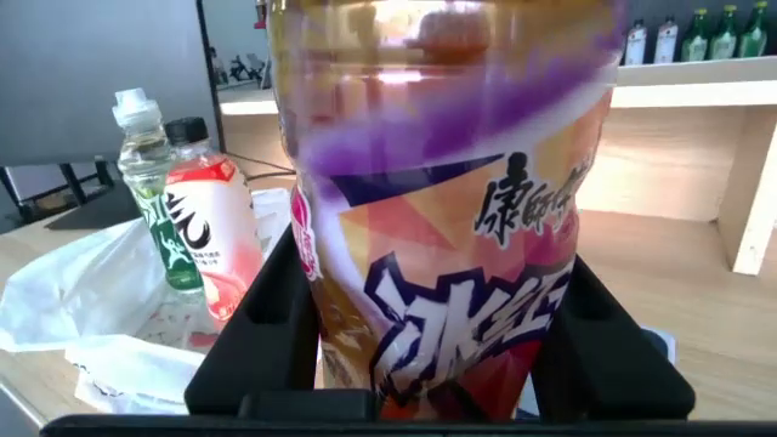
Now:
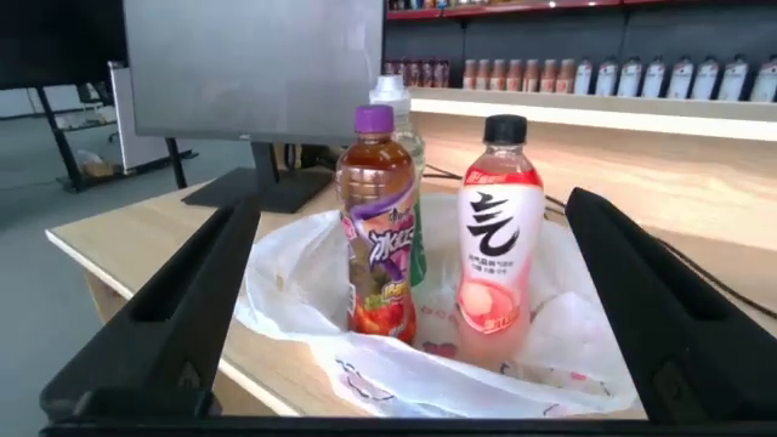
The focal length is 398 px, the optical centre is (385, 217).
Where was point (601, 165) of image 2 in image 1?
hidden
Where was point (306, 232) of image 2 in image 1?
[95, 245]
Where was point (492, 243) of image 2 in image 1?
[191, 237]
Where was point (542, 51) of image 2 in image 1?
hidden
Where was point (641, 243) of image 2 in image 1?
on the gripper
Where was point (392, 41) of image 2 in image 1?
hidden
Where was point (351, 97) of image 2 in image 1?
[190, 110]
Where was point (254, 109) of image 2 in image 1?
[109, 131]
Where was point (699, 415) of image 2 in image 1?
on the gripper
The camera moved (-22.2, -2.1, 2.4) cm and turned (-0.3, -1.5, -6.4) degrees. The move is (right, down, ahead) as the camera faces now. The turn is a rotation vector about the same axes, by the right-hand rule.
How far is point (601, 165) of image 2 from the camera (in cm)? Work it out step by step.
In image 1: hidden, so can't triangulate
Depth by eye ≈ 56.5 cm
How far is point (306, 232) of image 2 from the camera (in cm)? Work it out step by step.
In image 1: (95, 245)
Lens distortion: small
With the camera's turn undone = (95, 245) rotated by (0.3, 1.5, 6.4) degrees = (110, 211)
Disparity in x = 110 - 306 = -196 px
Pixels from centre = 110 - 385 = -275 px
Depth = (focal length · move right - pixels from centre · move ahead) / disparity = (398 · (-22.2) - (-275) · 2.4) / (-196) = (-8835.6 - (-660)) / (-196) = -8175.6 / (-196) = 41.7 cm
